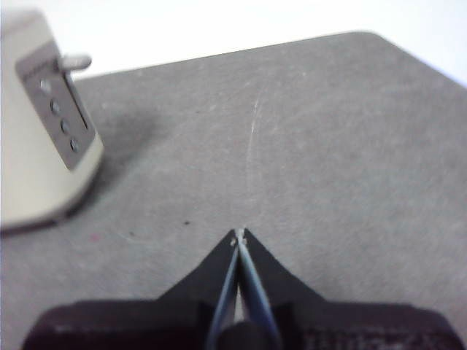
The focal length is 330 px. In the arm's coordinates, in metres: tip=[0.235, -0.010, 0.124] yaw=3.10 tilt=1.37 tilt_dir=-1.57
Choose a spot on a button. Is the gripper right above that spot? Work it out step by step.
Button: at (76, 63)
Spot straight below the gripper: below the image
Gap right in the image: about -0.160 m
Gap up in the image: about 0.246 m
Image right, in the arm's axes = (cos(yaw), sin(yaw)) = (cos(3.10), sin(3.10)) = (-0.999, 0.042)
Image up, in the arm's axes = (-sin(yaw), cos(yaw)) = (-0.042, -0.999)
Move = gap right * image right + gap up * image up = -0.160 * (-0.999, 0.042) + 0.246 * (-0.042, -0.999) = (0.150, -0.252) m
Target = tip + move = (0.235, -0.010) + (0.150, -0.252) = (0.385, -0.262) m
Length of the move = sqrt(0.150^2 + (-0.252)^2) = 0.293 m
Lined up (within 0.02 m)? 0.293 >= 0.02, so no
